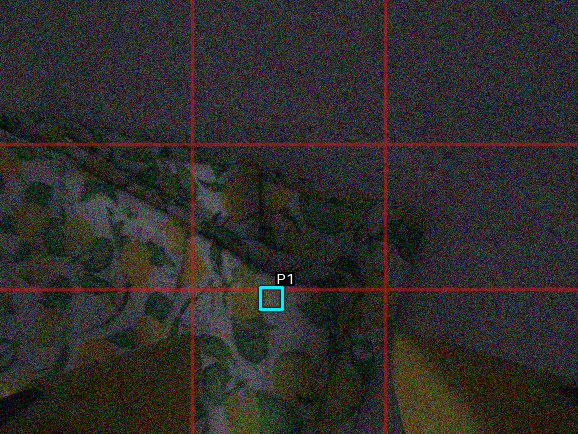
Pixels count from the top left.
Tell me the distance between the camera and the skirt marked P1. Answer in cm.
13 cm.
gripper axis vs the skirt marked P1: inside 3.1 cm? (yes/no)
Yes.
